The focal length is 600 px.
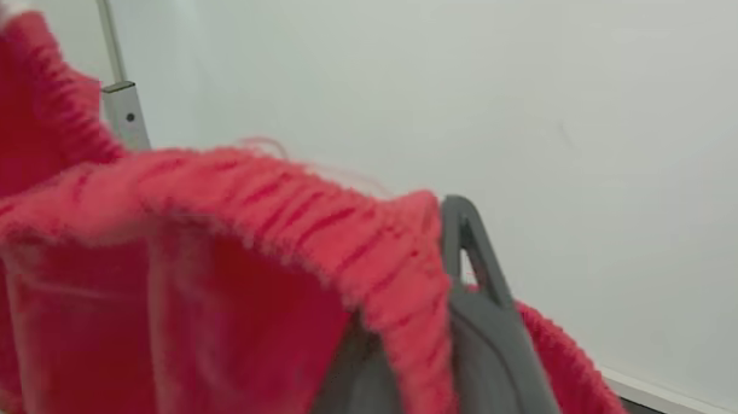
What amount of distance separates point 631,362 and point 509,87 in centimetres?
36.6

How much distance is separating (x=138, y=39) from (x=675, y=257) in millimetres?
908

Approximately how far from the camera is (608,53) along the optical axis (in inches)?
21.81

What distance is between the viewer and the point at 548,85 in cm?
60.9

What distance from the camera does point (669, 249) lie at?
59.9 centimetres

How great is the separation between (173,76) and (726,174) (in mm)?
867

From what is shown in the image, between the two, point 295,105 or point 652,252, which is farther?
point 295,105

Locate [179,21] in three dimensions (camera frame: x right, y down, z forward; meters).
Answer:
(-0.300, -0.296, 0.962)

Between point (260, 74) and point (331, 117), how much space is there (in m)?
0.141

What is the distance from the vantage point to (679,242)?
588 millimetres

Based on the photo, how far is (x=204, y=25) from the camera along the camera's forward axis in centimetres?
92.9

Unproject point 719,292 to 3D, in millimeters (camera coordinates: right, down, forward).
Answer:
(366, 92, 584)

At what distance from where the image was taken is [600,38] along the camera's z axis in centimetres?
55.2

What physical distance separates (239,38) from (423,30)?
0.330 meters

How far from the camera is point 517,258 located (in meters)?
0.733

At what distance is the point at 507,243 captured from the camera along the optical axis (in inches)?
28.82

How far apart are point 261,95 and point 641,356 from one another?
645mm

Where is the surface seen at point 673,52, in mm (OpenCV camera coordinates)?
(282, -145, 514)

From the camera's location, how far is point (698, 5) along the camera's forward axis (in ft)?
1.584
